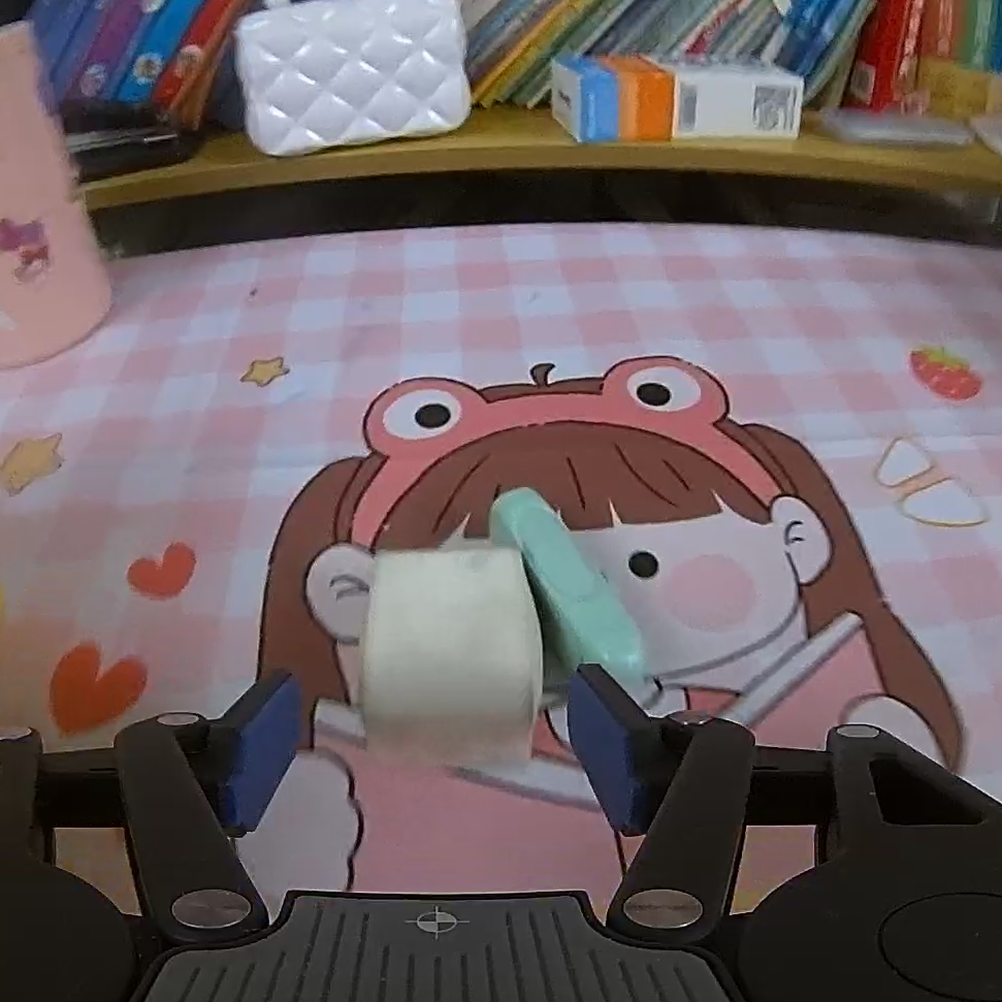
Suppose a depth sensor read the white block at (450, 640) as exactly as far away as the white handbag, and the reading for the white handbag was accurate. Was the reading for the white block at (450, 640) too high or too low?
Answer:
too high
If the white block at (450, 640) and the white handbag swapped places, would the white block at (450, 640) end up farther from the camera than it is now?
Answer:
yes
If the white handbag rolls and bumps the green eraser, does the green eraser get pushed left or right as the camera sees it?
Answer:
right
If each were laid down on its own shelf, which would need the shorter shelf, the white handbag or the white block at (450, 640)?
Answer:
the white block
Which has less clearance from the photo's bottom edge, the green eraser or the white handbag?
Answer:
the green eraser
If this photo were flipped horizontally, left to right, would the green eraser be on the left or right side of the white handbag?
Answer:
left
